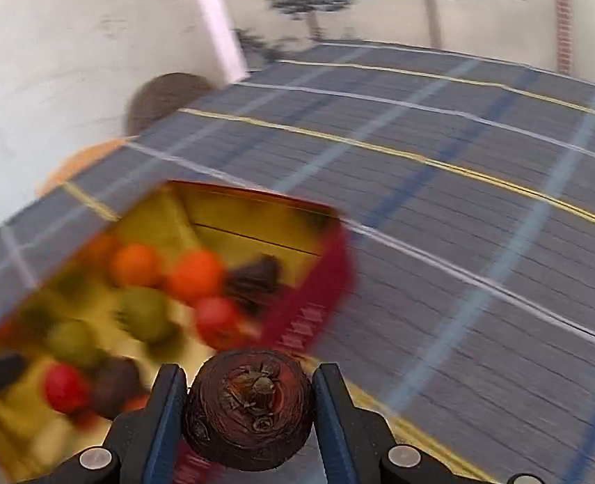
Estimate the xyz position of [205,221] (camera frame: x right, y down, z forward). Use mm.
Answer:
(-76, -17, 351)

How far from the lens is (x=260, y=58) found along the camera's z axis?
5.702 feet

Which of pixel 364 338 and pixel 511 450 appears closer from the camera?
pixel 511 450

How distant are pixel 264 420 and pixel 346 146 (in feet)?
1.17

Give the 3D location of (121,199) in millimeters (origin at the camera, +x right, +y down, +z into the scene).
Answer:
(-194, -49, 447)

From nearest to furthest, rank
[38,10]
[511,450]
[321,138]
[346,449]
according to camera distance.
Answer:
1. [346,449]
2. [511,450]
3. [321,138]
4. [38,10]

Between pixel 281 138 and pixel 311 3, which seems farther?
pixel 311 3

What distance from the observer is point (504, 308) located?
0.23m

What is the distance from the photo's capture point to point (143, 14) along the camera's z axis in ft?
5.03

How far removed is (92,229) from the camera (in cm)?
41.1

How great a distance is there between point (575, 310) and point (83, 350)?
1.017ft

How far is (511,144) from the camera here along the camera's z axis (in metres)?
0.37

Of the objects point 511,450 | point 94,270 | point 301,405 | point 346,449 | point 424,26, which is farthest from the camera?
point 424,26

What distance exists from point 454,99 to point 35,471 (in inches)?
21.24

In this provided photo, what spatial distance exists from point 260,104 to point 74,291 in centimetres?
38.1

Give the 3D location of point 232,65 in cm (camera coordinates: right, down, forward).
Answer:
(-28.5, -83.0, 186.8)

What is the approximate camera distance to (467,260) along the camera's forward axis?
0.887 feet

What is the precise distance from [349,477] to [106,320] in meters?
0.27

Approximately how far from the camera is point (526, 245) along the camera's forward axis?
0.27m

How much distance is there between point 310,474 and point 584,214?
0.27 metres

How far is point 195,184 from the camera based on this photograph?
325mm

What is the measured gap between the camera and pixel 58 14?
1.30 metres

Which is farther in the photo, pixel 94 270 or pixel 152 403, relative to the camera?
pixel 94 270
